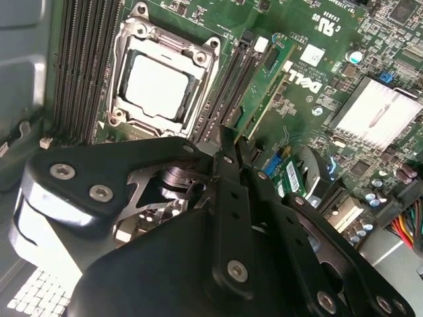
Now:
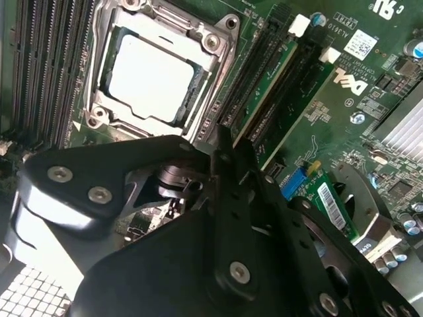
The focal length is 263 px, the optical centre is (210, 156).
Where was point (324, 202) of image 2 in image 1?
[289, 175]
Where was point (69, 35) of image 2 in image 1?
[96, 56]
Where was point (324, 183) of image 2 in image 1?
[291, 161]
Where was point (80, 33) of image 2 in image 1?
[105, 55]
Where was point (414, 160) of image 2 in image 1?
[368, 143]
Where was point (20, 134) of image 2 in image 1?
[59, 132]
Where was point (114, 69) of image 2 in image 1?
[129, 80]
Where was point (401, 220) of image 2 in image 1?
[364, 194]
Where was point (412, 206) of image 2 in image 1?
[372, 182]
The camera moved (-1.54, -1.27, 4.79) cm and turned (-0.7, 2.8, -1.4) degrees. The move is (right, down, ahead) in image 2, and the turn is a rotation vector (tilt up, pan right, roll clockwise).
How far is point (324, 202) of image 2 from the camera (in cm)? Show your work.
In image 1: (289, 175)
Lens distortion: small
Without the rotation = (289, 175) rotated by (0.7, -2.8, 1.4) degrees = (275, 173)
Shift in x = 275 - 324 = -49 px
Pixels from centre = 275 - 210 = 65 px
Depth = (focal length × move right - pixels from centre × move ahead) / shift = (263 × (-1.54) - 65 × 4.79) / (-49) = (-405.02 - 311.35) / (-49) = -716.37 / (-49) = 14.6 cm
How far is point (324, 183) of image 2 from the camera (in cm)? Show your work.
In image 1: (291, 161)
Lens distortion: small
Without the rotation = (291, 161) rotated by (0.7, -2.8, 1.4) degrees = (277, 160)
Shift in x = 277 - 324 = -47 px
Pixels from centre = 277 - 210 = 67 px
Depth = (focal length × move right - pixels from centre × move ahead) / shift = (263 × (-1.54) - 67 × 4.79) / (-47) = (-405.02 - 320.93) / (-47) = -725.95 / (-47) = 15.4 cm
